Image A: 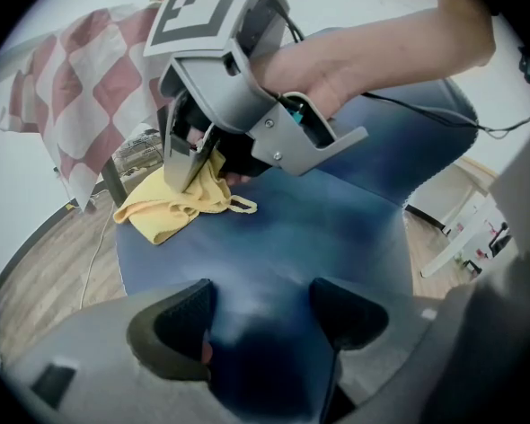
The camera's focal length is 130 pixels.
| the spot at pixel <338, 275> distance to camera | 116 millimeters |
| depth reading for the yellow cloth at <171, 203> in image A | 138 millimeters |
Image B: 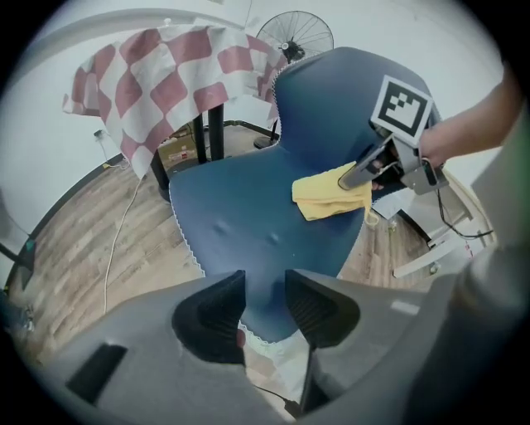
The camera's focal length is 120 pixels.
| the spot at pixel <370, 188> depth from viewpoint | 184 millimeters |
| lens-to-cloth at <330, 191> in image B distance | 226 millimeters |
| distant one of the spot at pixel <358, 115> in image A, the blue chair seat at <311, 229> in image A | the spot at pixel <358, 115> in image A |
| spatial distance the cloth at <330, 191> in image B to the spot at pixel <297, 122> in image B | 261 millimeters |
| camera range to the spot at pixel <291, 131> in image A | 92 millimeters |
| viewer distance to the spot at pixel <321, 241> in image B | 221 millimeters |
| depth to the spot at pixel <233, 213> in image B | 227 millimeters |
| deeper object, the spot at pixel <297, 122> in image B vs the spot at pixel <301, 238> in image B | the spot at pixel <297, 122> in image B |
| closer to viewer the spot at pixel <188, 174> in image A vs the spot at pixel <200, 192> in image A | the spot at pixel <188, 174> in image A |
